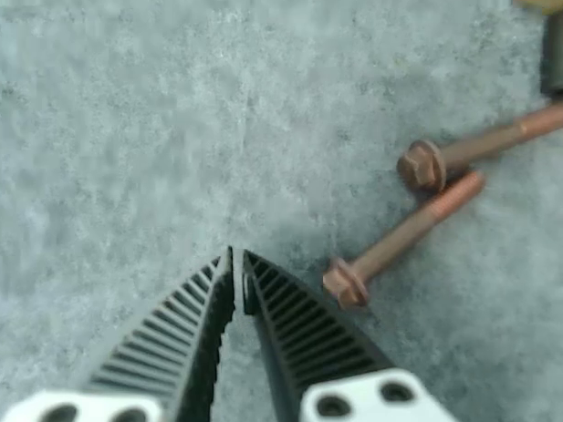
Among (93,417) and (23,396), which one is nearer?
(93,417)

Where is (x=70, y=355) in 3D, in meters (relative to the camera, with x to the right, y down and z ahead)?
(-0.073, 0.050, 0.142)

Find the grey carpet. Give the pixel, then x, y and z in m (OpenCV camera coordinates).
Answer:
[125,130], at (-0.061, -0.031, 0.160)

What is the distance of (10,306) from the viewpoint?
14.6 cm

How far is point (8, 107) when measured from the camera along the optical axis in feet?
0.539

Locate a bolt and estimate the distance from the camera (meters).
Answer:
[402,239], 0.141 meters

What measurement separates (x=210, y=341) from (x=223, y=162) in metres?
0.076

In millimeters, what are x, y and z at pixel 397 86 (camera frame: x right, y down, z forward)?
(45, -49, 162)

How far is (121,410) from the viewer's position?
70 millimetres

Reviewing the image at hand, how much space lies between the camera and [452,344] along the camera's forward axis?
0.140 m

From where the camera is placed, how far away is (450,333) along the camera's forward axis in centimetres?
14.1

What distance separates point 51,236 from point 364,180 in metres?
0.117

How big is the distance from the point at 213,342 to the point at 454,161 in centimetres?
10.3

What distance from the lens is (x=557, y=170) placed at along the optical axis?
0.153m

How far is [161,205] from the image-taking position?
0.502 feet

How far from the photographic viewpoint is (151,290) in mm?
146

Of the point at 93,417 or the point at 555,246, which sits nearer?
the point at 93,417

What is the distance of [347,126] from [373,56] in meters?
0.032
